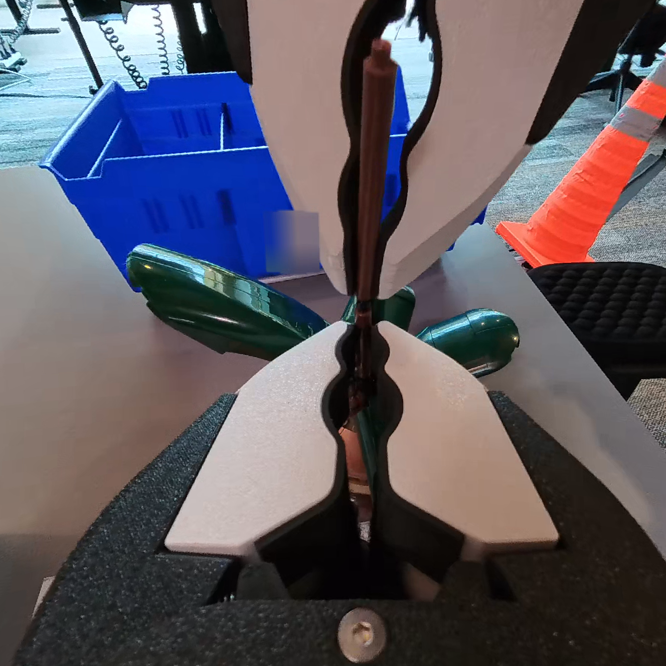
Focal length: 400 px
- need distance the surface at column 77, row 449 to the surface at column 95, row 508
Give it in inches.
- 1.7 inches
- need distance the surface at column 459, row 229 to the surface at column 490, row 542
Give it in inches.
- 2.9 inches
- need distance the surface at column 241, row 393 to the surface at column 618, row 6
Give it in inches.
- 4.1 inches
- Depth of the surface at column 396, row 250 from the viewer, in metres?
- 0.105 metres
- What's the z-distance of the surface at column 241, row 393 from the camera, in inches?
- 3.8 inches
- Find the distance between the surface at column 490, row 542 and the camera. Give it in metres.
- 0.060 metres
